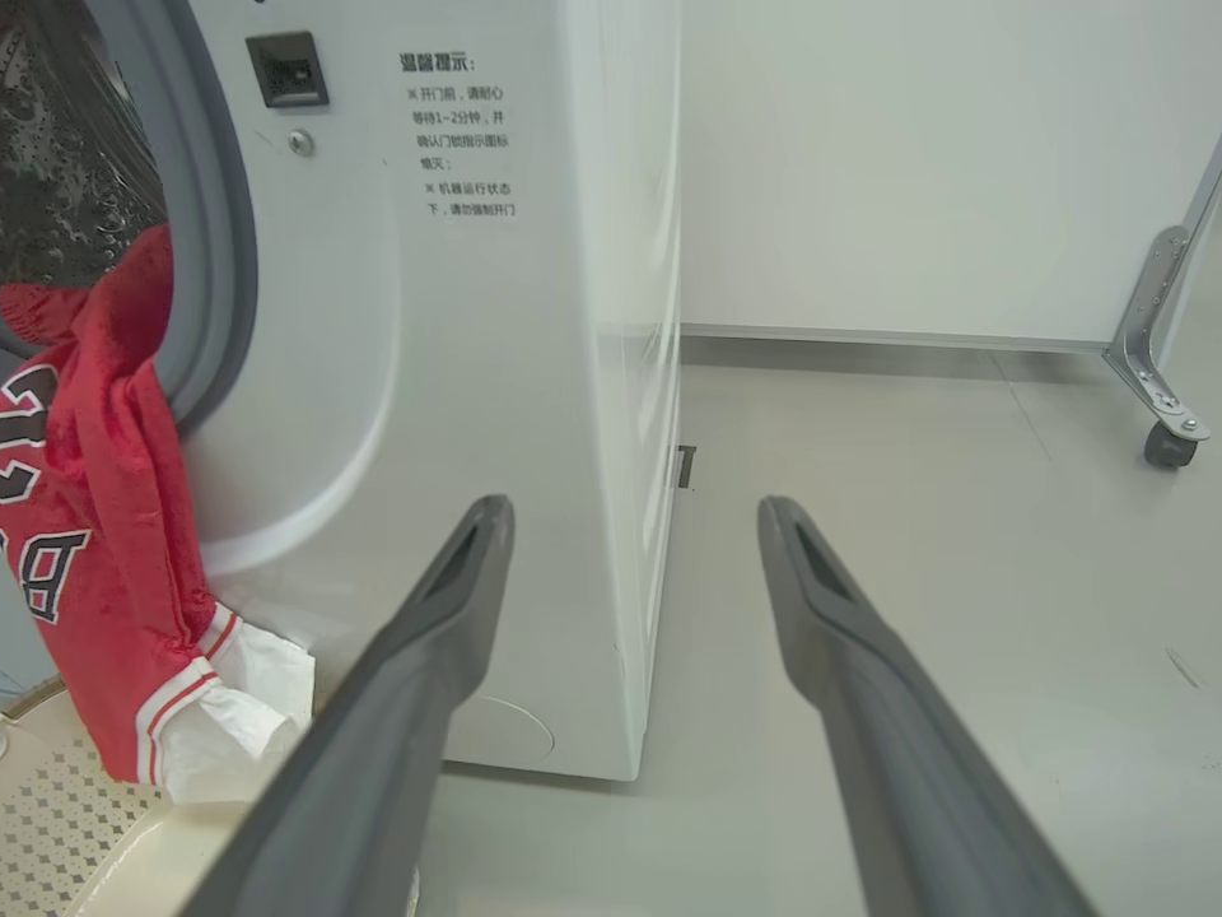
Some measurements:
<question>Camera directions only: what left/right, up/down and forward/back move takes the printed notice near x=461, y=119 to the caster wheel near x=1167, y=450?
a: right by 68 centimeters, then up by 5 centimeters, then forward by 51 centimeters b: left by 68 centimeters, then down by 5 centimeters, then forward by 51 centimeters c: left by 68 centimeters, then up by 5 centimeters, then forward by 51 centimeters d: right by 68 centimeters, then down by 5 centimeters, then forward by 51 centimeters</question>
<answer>d: right by 68 centimeters, then down by 5 centimeters, then forward by 51 centimeters</answer>
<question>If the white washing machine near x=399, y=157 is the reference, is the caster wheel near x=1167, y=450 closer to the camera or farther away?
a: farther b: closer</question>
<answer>a: farther</answer>
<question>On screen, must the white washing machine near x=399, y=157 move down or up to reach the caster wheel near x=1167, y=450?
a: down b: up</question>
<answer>a: down</answer>
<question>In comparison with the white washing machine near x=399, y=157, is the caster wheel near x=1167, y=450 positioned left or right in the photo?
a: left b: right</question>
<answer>b: right</answer>
